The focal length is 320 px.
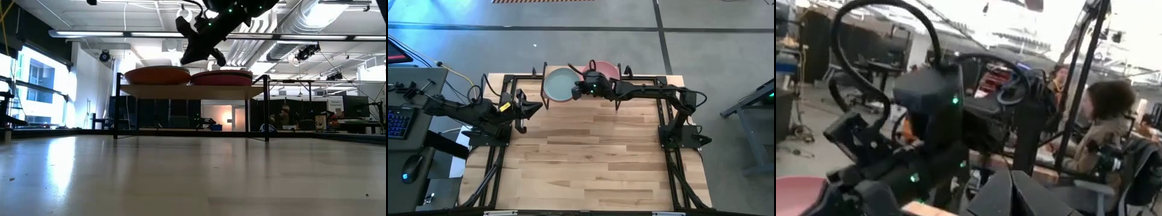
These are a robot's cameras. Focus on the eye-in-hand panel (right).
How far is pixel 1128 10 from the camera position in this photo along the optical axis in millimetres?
5033

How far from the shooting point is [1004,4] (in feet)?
17.95

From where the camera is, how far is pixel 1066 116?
1982mm

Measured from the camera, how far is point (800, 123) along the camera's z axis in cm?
392.6

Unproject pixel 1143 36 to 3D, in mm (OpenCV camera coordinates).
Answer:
(2851, -1164, 5058)

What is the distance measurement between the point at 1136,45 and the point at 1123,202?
4.00m

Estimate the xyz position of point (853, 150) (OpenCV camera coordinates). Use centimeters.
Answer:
(-10.9, 4.1, 30.2)

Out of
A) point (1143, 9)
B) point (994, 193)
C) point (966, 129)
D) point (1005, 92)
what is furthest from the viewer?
point (1143, 9)

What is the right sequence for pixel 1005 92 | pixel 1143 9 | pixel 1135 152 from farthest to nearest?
1. pixel 1143 9
2. pixel 1135 152
3. pixel 1005 92

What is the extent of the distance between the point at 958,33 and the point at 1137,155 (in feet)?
14.32

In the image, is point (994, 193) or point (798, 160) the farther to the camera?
point (798, 160)

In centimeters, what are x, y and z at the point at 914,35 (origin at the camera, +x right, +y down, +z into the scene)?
(-96.9, -130.5, 588.2)

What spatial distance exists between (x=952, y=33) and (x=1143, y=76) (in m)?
3.37

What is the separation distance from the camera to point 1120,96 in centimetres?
185.1

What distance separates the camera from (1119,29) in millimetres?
5174

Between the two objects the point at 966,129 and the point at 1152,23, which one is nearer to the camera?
the point at 966,129

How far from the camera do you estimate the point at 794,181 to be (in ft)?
1.54

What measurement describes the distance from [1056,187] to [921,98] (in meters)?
1.92

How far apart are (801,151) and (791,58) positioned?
6.451 ft

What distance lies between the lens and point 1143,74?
513.2 cm

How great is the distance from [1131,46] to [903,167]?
5.64 metres

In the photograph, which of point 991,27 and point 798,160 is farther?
point 991,27

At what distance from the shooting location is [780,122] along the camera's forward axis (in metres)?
3.50
